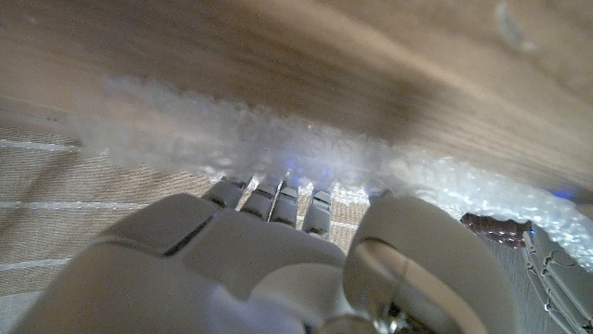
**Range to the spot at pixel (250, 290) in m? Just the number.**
0.054

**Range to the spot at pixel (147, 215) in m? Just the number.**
0.062

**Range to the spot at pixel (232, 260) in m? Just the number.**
0.059

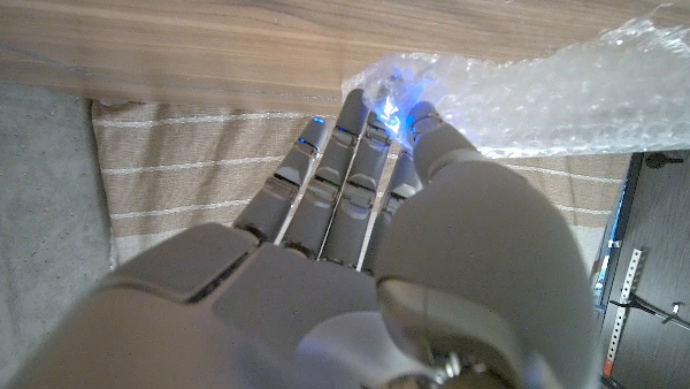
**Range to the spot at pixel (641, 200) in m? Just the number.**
1.546

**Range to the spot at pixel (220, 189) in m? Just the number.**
0.730

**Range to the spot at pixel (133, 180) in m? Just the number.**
0.698

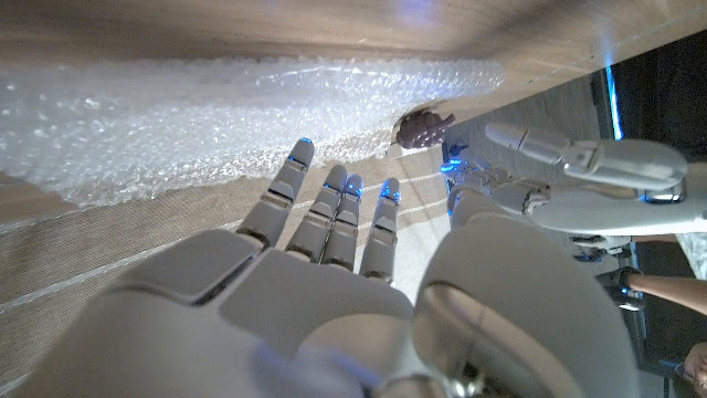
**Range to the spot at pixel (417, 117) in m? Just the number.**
0.429

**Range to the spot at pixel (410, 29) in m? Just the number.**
0.159

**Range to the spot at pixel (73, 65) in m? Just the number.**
0.110

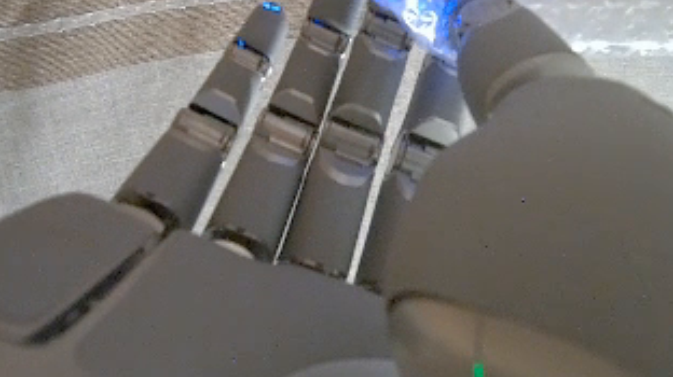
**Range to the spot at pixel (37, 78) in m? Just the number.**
0.502

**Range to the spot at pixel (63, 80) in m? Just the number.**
0.508

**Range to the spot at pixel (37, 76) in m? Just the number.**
0.501

